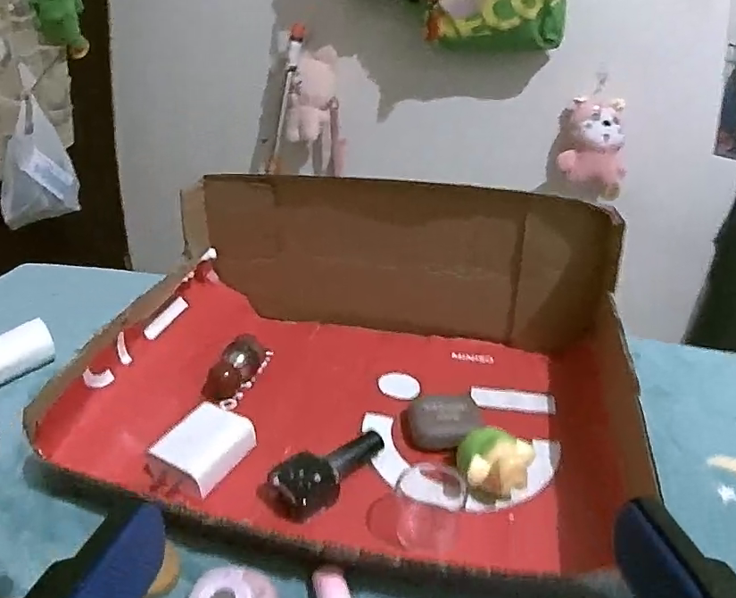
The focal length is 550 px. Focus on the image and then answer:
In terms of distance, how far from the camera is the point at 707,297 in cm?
134.4

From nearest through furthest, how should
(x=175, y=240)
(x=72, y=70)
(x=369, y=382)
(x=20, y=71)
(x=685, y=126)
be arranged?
(x=369, y=382), (x=20, y=71), (x=685, y=126), (x=72, y=70), (x=175, y=240)

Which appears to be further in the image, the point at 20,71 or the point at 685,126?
the point at 685,126

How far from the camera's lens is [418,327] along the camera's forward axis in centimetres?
47.9

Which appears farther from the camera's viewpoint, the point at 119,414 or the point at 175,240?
the point at 175,240

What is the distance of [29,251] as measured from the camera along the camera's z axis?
1.275 meters

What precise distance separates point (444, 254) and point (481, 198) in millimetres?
57

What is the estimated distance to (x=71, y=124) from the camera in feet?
4.397

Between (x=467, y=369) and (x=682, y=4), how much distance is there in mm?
1229

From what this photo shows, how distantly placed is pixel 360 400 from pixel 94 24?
1545 millimetres

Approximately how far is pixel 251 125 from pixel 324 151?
0.252m

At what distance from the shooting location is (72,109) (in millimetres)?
1339

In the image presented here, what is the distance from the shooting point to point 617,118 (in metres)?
1.182

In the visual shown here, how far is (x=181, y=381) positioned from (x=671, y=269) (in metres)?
1.376

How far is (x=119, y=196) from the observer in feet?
5.391

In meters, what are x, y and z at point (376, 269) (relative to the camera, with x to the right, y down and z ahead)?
(0.008, -0.025, 0.466)

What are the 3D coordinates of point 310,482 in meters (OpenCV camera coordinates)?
(-0.033, 0.103, 0.296)

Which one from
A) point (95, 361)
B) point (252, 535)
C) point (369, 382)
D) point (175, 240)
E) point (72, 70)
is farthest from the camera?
point (175, 240)

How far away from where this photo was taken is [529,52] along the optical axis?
121.9 centimetres

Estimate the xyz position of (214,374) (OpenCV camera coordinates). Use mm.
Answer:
(-114, 55, 392)

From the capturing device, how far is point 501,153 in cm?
134.7

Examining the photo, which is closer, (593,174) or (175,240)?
(593,174)

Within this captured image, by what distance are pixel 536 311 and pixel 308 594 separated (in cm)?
29.4
